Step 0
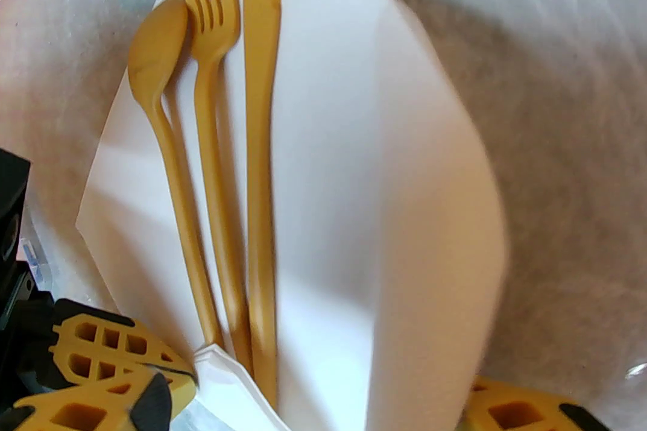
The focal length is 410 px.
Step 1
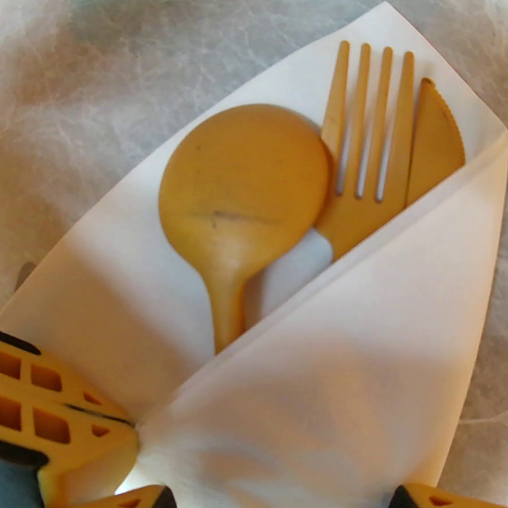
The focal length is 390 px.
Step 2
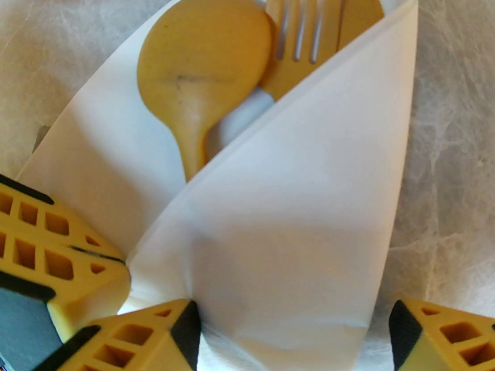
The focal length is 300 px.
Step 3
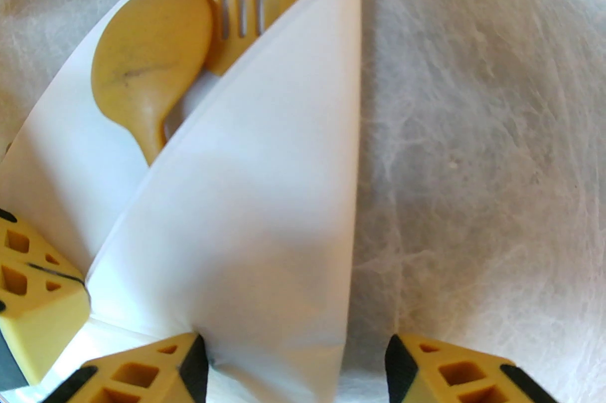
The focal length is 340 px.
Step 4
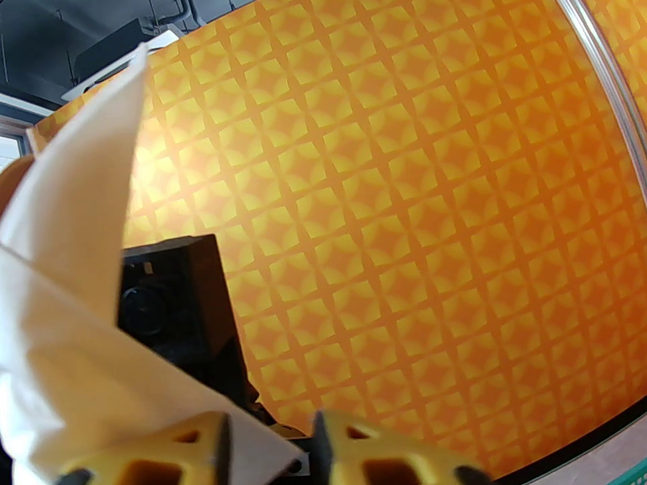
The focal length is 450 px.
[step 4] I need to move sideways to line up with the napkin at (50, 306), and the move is 1.7 inches left.
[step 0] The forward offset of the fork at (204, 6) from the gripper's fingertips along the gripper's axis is 3.3 inches.
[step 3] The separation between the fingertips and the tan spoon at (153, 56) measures 3.5 inches.
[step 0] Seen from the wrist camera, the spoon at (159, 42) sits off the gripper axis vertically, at 2.6 inches up.
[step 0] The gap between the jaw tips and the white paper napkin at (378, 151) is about 2.4 inches.
